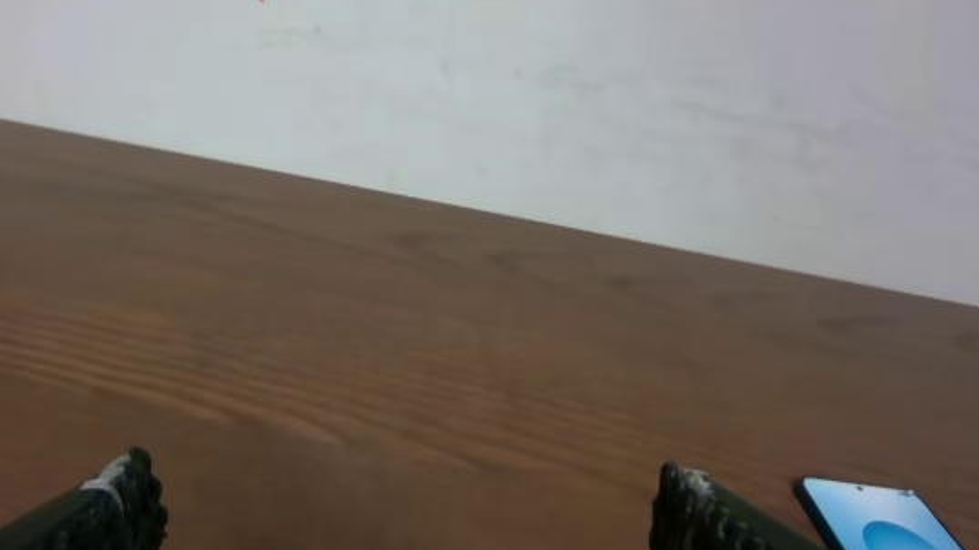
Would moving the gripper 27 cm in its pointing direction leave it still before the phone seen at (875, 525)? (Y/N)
N
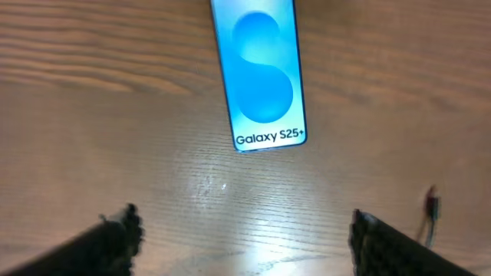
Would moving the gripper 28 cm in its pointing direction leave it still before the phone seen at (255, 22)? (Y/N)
N
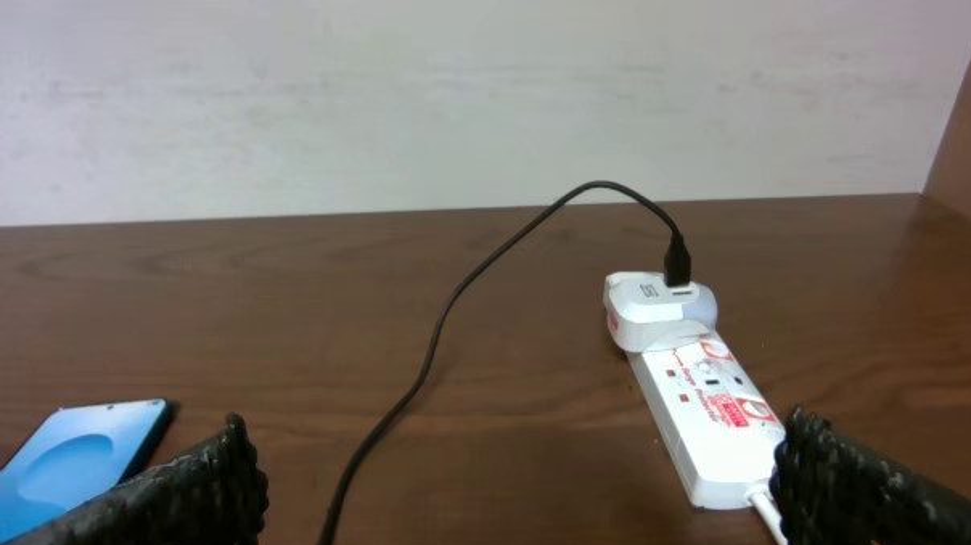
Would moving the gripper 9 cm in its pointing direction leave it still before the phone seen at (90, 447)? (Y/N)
Y
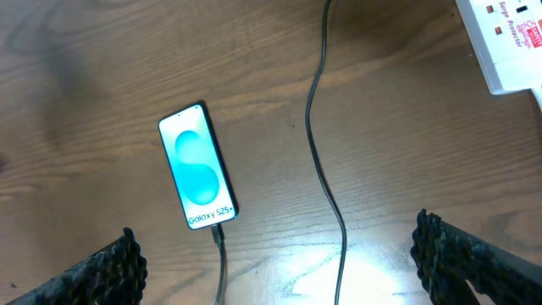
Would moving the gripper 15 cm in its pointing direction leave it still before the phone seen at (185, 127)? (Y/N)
Y
